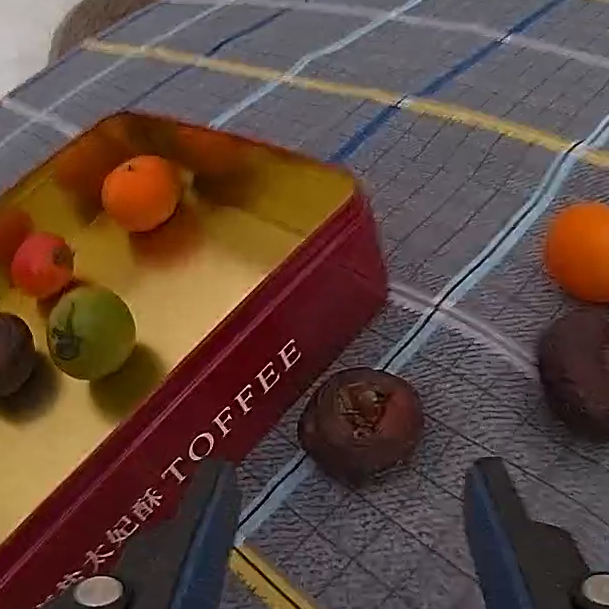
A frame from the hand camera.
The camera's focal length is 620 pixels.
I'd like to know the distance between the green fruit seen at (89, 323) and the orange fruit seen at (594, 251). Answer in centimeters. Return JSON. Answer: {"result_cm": 18.1}
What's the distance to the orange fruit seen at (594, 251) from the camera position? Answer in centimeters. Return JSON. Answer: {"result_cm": 19.4}
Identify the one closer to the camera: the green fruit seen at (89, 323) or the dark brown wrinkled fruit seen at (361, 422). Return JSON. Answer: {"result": "dark brown wrinkled fruit"}
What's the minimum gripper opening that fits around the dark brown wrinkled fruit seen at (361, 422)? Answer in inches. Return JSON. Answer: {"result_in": 1.3}
